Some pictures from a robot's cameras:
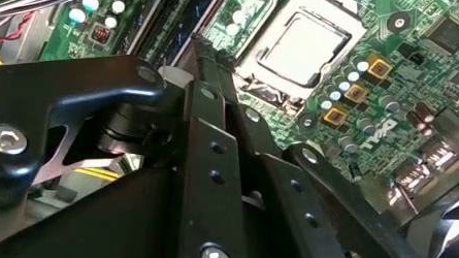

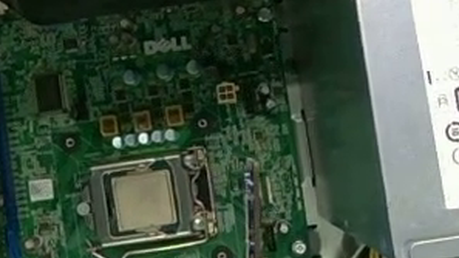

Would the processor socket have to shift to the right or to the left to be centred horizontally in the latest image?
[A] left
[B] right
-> B
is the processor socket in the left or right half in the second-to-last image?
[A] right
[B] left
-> A
